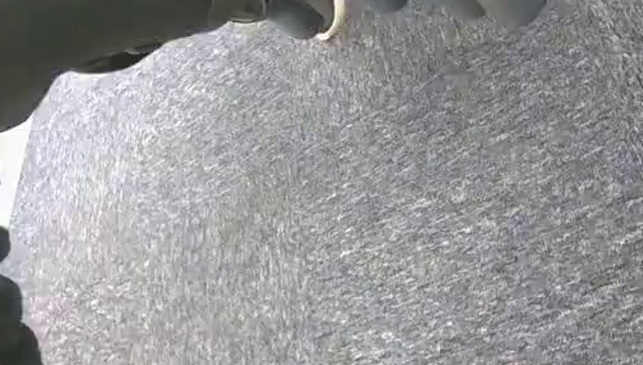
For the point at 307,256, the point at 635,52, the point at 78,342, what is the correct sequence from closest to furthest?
the point at 635,52 → the point at 307,256 → the point at 78,342

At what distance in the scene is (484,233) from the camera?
0.591 meters

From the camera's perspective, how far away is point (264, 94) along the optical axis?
0.901 meters

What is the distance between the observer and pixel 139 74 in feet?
3.875

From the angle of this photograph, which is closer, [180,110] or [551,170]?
[551,170]

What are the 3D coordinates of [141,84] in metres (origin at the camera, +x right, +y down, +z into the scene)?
(-0.360, -0.199, 1.166)

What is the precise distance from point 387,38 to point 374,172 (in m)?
0.197

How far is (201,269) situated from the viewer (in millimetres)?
882

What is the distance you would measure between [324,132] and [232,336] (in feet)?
1.032

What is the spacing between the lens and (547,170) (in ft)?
1.855

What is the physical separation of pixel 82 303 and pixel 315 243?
55.3 centimetres

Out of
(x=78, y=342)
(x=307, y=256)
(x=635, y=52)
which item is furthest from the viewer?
(x=78, y=342)

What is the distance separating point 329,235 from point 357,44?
279 millimetres

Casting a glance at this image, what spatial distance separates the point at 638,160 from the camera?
19.94 inches

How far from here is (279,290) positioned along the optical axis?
30.17 inches

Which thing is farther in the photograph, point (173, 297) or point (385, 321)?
point (173, 297)

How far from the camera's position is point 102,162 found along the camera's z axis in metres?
1.171

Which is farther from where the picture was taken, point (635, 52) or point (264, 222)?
point (264, 222)

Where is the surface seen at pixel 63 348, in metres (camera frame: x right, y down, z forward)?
(-0.466, 0.302, 1.069)

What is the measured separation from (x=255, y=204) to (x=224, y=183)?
0.088m

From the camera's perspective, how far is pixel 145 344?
918mm

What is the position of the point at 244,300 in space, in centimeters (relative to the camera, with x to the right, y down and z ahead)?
(-10.7, 16.6, 80.5)

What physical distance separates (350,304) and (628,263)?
323 millimetres
